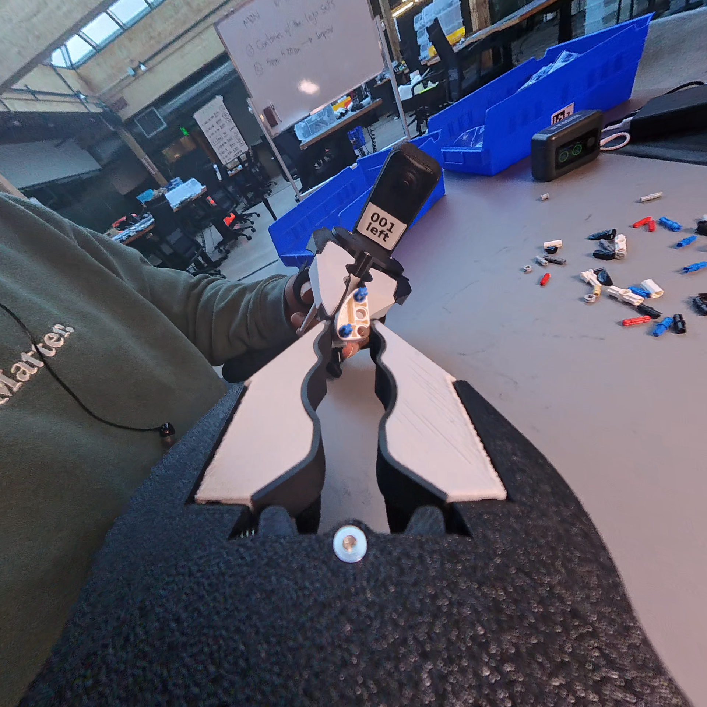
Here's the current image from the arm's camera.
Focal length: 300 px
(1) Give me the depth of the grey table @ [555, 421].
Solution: The depth is 201 mm.
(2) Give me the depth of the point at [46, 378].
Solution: The depth is 211 mm.
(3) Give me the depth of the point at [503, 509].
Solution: The depth is 61 mm.
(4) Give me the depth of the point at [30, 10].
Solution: The depth is 3246 mm.
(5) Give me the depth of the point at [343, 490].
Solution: The depth is 232 mm.
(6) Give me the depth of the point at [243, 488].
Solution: The depth is 65 mm.
